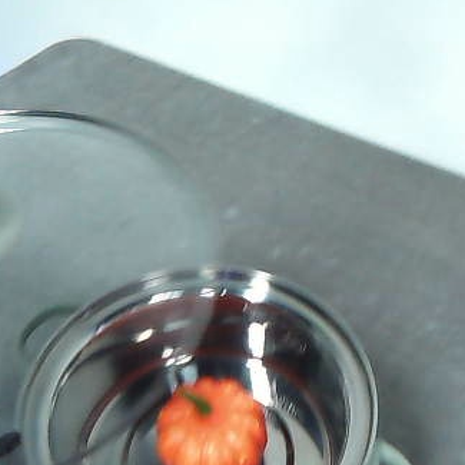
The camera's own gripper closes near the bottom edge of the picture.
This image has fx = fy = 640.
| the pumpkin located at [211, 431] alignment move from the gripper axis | left by 3 cm; down by 16 cm |
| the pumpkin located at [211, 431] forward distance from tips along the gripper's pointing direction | 27 cm |
